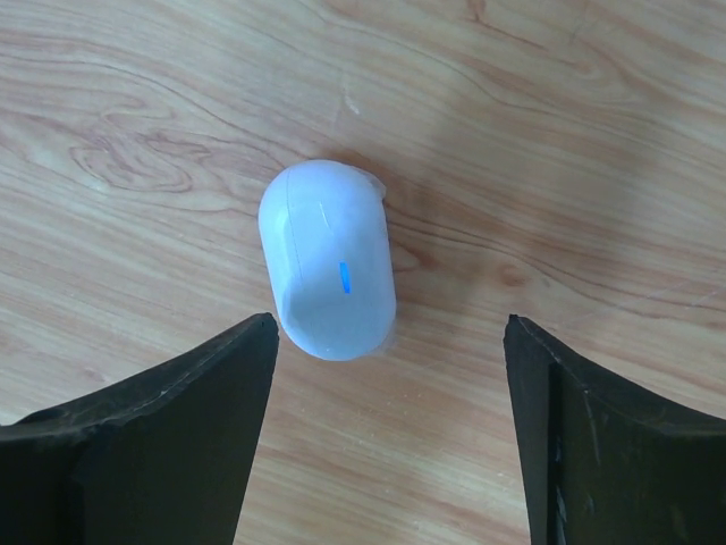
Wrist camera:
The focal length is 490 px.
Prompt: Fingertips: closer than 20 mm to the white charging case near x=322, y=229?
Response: no

